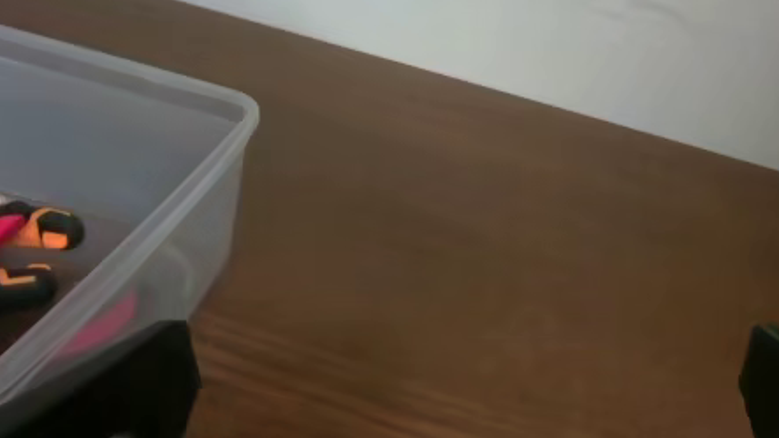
### Is the container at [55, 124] less than 50 centimeters from the gripper's fingertips? True or false?
true

